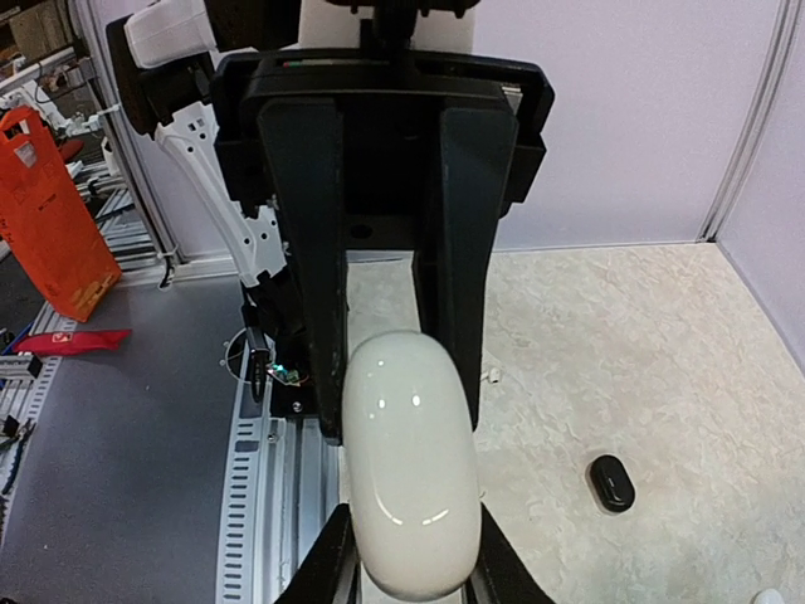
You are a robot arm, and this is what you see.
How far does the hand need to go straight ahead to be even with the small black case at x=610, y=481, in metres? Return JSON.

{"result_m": 0.206}

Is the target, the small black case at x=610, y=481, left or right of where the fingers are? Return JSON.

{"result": "right"}

